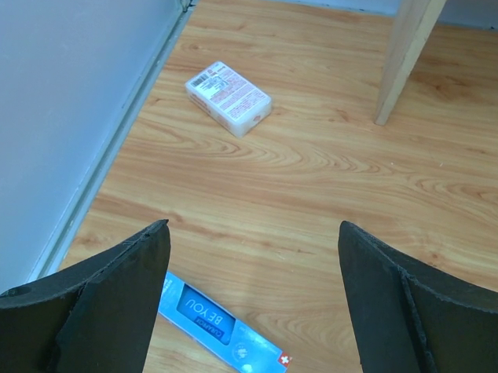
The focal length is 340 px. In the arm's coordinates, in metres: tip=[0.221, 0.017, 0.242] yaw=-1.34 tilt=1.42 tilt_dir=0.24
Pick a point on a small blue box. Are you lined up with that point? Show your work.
Small blue box: at (188, 309)
Going straight down, the gripper lands at: (260, 318)
Offset right in the image ≈ -0.070 m
Offset up in the image ≈ 0.004 m
Image right, in the arm's axes = (cos(yaw), sin(yaw)) = (cos(-1.34), sin(-1.34)) = (0.229, -0.973)
Image up, in the arm's axes = (-sin(yaw), cos(yaw)) = (0.973, 0.229)
Move = offset right × image right + offset up × image up = -0.070 × (0.229, -0.973) + 0.004 × (0.973, 0.229) = (-0.012, 0.069) m
Target = tip + move = (0.221, 0.017) + (-0.012, 0.069) = (0.209, 0.086) m
Length of the move = √((-0.012)² + 0.069²) = 0.070 m
Lined up (within 0.02 m)? 0.070 ≥ 0.02, so no
